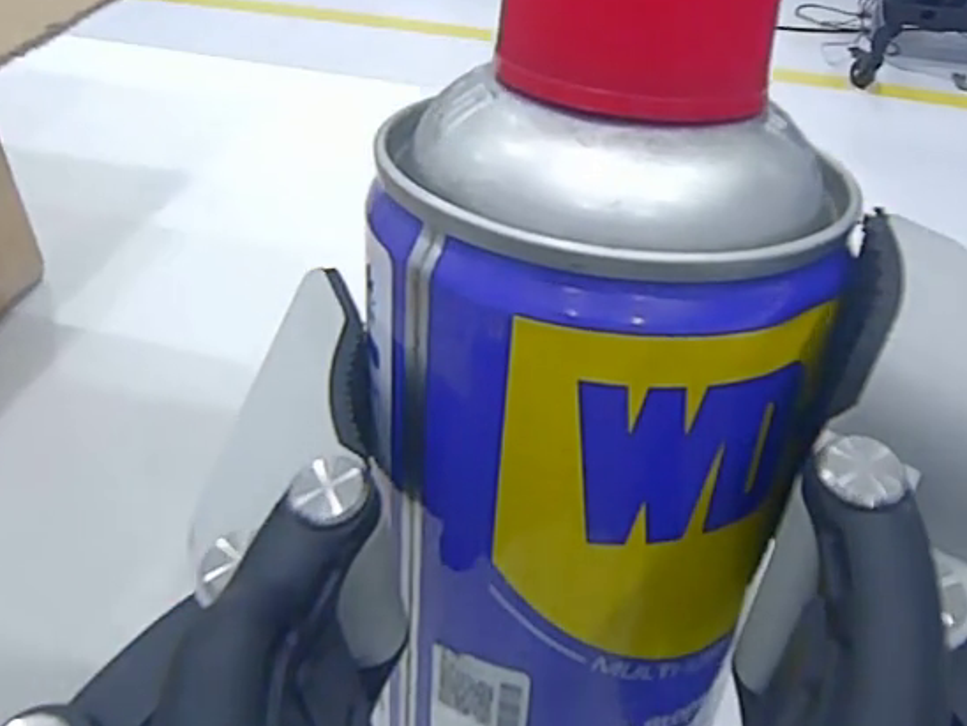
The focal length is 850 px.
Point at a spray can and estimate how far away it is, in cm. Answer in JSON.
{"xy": [609, 244], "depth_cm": 8.6}
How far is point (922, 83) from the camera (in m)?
2.235
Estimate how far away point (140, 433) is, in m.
0.306
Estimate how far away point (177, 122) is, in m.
0.492
